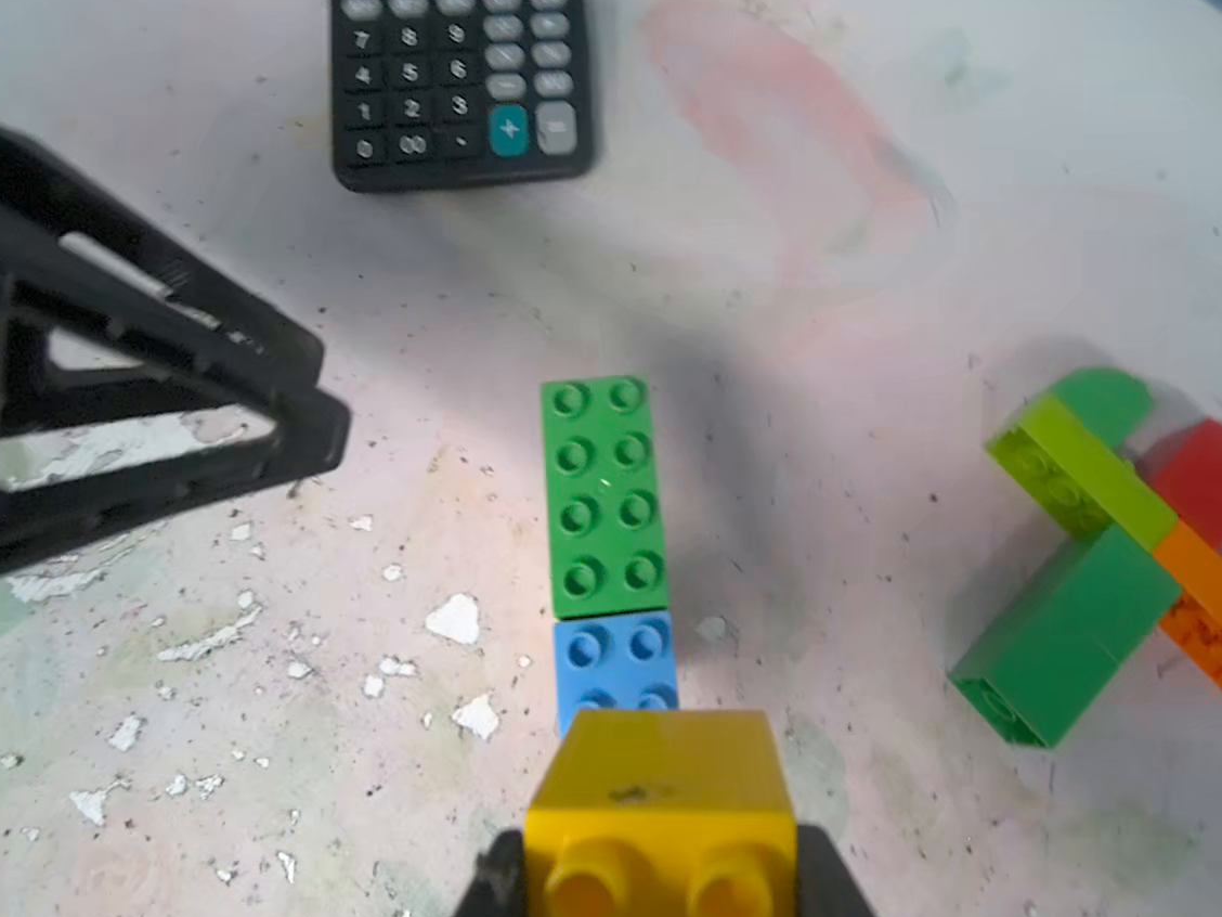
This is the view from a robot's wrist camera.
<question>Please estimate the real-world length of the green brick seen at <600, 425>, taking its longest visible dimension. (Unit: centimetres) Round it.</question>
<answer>close to 6 centimetres</answer>
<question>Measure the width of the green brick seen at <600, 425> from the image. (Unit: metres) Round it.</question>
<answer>0.03 metres, roughly.</answer>
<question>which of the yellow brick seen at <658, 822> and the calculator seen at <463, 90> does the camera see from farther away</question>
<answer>Probably the calculator.</answer>
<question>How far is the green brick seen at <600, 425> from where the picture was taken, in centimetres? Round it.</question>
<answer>The green brick seen at <600, 425> sits about 21 centimetres away.</answer>
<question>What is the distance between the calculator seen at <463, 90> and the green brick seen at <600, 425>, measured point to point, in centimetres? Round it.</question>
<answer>Roughly 21 centimetres in a straight line.</answer>
